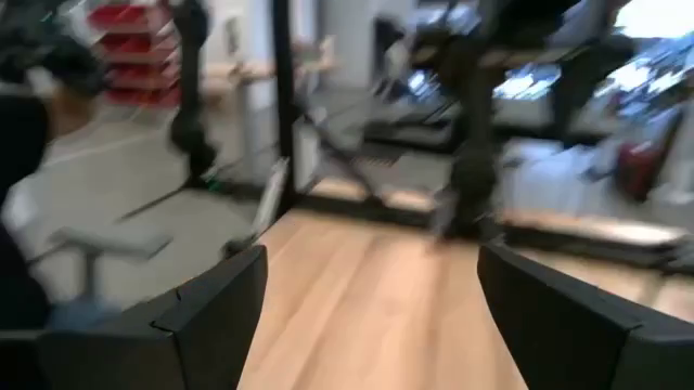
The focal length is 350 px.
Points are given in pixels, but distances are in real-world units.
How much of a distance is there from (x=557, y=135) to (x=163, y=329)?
32.0 cm

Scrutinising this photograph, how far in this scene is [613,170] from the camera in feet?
10.099

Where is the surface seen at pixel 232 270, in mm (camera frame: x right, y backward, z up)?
(-27, -83, -17)

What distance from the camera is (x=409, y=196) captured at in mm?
824

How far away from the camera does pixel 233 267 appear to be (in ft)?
0.282

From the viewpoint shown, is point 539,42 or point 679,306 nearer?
point 539,42

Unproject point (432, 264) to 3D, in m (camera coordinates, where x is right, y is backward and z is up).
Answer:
(0.146, -0.586, -0.112)

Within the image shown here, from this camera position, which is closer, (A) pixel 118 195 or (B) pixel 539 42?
(B) pixel 539 42

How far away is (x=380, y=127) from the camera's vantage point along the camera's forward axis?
1.132 metres

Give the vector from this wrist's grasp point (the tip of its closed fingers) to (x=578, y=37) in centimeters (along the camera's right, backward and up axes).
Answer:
(18.1, -17.5, 15.0)

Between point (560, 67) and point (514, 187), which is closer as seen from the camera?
point (560, 67)

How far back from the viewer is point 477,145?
0.584m

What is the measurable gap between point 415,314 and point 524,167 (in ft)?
11.692

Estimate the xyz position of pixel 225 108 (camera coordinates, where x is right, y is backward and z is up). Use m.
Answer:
(-1.409, -4.115, 1.048)

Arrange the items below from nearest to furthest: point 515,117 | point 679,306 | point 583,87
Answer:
point 583,87, point 679,306, point 515,117

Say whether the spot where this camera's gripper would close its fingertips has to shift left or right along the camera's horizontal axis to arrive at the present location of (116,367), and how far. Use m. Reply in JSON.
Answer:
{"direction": "left", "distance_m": 0.040}

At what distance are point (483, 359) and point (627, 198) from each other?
3.323 metres

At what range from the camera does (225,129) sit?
3845 millimetres

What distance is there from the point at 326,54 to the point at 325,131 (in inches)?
112.92

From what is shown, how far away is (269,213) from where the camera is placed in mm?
685

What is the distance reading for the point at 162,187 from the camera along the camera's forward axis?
2815mm

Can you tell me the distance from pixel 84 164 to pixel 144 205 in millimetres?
1339

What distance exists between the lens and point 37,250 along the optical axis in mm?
1964

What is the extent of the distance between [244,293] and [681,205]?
3.829 meters

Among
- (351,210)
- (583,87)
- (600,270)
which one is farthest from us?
(351,210)

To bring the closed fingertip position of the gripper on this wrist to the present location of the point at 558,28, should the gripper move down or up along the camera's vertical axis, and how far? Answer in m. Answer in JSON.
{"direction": "up", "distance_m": 0.156}

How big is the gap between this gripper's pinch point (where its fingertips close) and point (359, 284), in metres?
0.440
